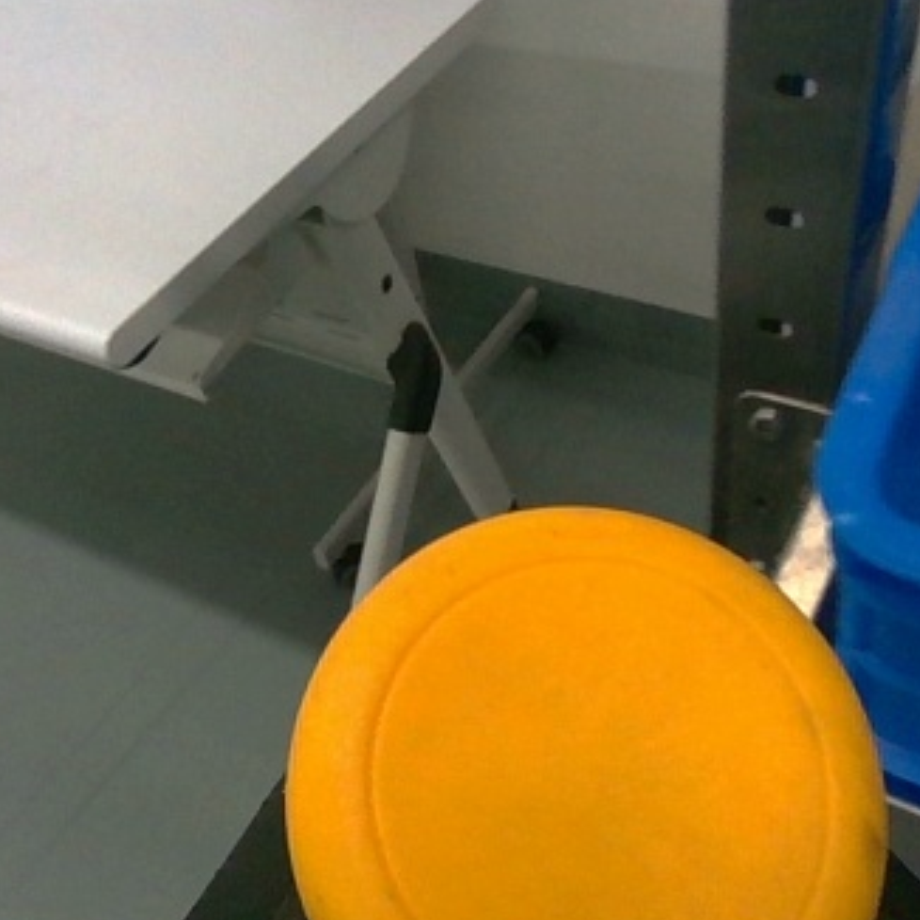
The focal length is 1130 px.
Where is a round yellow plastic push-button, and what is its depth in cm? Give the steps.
Pixel: (591, 811)
Endpoints: (289, 815), (884, 815)
Apparent span = 884 - 289 = 595 px
True span ~ 3.8 cm
Distance = focal length * true span / apparent span = 1130 * 3.8 / 595 = 7.2 cm
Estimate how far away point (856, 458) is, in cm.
26.4
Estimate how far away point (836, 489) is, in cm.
26.1
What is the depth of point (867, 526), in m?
0.255
